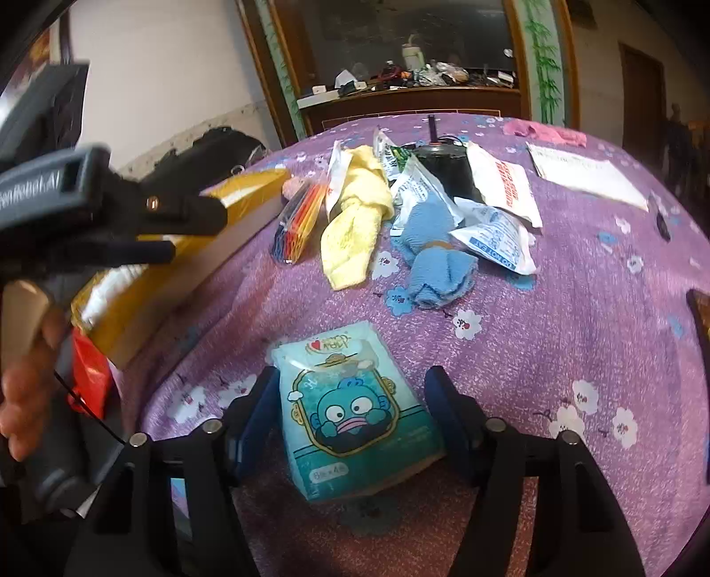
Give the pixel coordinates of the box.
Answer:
[249, 187]

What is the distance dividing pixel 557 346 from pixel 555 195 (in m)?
0.21

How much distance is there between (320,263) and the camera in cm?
21.4

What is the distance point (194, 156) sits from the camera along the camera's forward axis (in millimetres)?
1104

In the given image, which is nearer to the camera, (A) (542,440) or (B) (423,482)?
(A) (542,440)

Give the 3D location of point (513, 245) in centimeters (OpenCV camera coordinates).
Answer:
(10.6, -3.6, 15.7)

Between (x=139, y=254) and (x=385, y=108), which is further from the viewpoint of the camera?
(x=385, y=108)

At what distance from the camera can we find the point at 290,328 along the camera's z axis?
0.17 meters

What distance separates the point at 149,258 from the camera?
0.504 ft

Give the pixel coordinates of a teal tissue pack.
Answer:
(355,413)

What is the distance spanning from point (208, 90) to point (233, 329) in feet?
6.20

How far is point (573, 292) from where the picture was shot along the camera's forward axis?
135mm

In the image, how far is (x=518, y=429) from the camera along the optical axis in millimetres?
90

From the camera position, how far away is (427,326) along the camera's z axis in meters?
0.15

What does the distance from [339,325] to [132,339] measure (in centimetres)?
17.2

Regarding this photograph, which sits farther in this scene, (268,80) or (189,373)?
(268,80)

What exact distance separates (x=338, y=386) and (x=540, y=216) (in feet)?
0.76

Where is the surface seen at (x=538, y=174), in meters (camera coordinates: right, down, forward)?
(0.232, -0.157, 0.260)

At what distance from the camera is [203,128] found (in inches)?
49.75
